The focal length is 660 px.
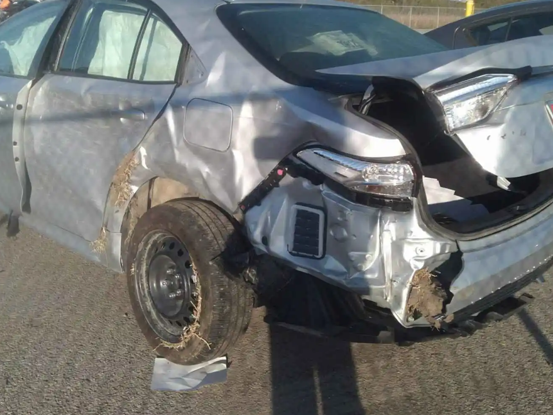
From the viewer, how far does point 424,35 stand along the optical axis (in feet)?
14.6

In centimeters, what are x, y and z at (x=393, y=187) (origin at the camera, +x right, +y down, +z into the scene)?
(43, -7, 245)

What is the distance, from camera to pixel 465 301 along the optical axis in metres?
2.67

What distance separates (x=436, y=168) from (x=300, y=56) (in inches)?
38.1

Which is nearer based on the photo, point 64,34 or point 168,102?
point 168,102

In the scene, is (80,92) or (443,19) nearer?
(80,92)

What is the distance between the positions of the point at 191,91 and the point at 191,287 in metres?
0.90

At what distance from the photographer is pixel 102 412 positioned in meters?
2.88

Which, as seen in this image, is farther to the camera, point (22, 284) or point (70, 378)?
point (22, 284)

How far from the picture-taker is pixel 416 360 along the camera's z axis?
3.41 meters

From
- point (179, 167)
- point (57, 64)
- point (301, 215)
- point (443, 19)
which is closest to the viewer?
point (301, 215)

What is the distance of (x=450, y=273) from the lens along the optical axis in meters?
2.62

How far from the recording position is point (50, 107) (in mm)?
3688

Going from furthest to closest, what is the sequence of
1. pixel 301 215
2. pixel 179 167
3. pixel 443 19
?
pixel 443 19 > pixel 179 167 > pixel 301 215

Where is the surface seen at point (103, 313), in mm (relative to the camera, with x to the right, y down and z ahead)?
(-973, 595, 3730)

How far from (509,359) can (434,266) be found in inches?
46.1

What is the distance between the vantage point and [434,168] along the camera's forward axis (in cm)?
345

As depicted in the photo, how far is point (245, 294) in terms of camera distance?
2.94 meters

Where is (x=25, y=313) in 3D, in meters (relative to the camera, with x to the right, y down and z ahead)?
(-1.41, 0.60, 3.70)

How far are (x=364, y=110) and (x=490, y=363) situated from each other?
61.8 inches

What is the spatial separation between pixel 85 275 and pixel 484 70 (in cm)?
277

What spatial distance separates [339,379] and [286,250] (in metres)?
0.92

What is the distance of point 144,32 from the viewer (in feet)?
11.1
